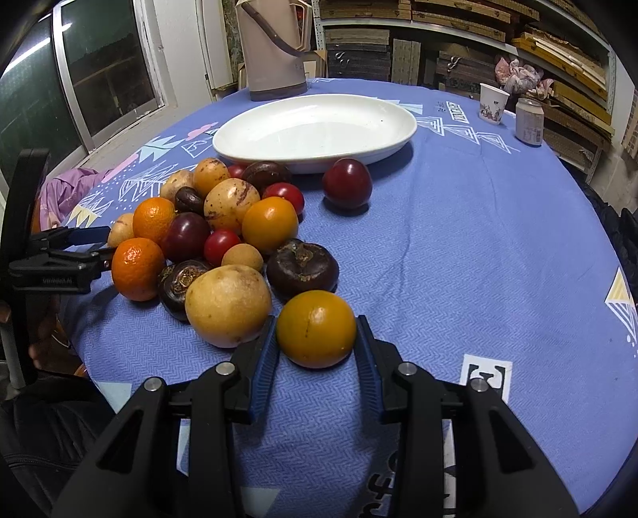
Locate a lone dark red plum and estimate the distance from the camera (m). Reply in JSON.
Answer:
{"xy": [347, 183], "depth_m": 0.175}

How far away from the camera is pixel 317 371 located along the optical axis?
11.6cm

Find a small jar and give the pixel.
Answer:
(529, 120)

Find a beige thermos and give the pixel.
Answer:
(275, 52)

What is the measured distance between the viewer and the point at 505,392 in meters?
0.091

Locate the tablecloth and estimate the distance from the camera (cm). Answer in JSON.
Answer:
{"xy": [499, 247], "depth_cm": 15.7}

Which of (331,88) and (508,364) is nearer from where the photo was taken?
(508,364)

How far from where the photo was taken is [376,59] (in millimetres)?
1035

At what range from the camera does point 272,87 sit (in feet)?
1.616

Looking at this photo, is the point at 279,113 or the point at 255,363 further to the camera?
the point at 279,113

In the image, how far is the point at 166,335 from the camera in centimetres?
13.4

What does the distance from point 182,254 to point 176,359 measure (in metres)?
0.071

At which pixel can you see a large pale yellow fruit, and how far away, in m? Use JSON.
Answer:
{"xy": [228, 305], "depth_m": 0.104}

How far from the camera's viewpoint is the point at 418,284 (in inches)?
5.73

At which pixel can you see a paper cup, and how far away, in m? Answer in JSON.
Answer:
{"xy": [493, 102], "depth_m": 0.329}

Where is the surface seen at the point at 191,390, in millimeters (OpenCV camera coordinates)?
(-42, 43, 67)

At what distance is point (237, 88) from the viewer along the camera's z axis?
55.41 inches

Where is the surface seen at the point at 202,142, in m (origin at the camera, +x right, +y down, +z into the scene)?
(-0.195, -0.207, 0.356)

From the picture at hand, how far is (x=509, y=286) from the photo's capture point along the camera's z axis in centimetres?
13.4

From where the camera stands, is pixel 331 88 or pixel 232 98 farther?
pixel 232 98

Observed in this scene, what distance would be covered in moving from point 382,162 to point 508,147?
271 millimetres

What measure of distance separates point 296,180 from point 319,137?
0.098 metres

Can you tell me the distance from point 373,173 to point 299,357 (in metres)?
0.198
